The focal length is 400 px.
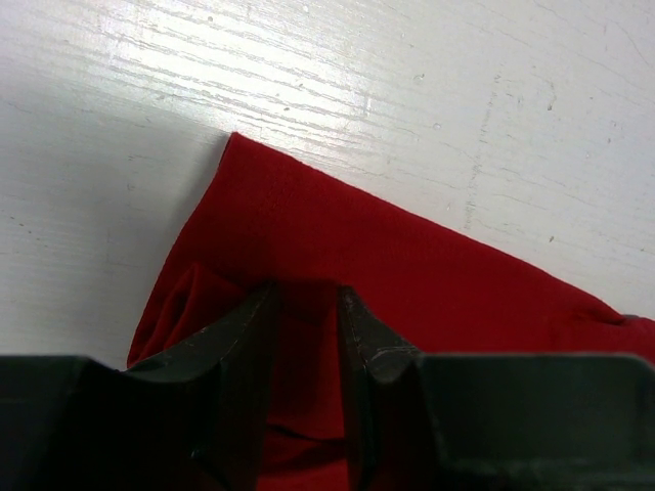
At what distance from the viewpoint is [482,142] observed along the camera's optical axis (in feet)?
0.548

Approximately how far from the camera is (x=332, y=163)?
5.81 inches

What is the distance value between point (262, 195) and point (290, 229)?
16 mm

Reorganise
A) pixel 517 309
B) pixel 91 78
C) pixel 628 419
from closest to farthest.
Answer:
1. pixel 628 419
2. pixel 91 78
3. pixel 517 309

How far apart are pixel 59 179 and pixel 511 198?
6.91 inches

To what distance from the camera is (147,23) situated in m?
0.117

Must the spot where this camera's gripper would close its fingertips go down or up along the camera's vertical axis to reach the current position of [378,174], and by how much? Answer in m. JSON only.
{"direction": "up", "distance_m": 0.046}

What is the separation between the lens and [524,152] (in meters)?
0.176

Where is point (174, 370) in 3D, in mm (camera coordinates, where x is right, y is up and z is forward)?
(-26, -22, 71)

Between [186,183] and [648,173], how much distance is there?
0.745ft

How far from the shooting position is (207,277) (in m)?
0.135

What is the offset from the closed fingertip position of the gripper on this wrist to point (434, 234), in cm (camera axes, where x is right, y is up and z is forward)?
(5.2, 2.3, 1.5)

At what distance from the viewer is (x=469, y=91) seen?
15.8cm

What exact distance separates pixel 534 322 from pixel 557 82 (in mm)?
113

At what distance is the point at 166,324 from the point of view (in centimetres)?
13.4

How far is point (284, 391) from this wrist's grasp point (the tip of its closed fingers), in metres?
0.041

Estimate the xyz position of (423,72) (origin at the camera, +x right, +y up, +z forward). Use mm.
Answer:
(39, 67, 150)

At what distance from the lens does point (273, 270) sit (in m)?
0.146

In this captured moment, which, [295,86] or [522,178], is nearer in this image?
[295,86]

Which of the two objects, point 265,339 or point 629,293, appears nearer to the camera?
point 265,339

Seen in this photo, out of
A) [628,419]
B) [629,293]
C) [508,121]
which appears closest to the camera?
[628,419]

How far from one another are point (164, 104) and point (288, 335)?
0.091m

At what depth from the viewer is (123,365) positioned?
0.465 ft

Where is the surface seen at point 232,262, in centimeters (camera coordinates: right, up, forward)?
(-3.0, -0.5, 13.9)

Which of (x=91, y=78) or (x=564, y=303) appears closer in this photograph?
(x=91, y=78)

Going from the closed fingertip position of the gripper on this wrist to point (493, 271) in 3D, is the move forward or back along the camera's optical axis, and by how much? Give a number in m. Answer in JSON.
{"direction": "forward", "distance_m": 0.032}

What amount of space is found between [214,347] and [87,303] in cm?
7.1
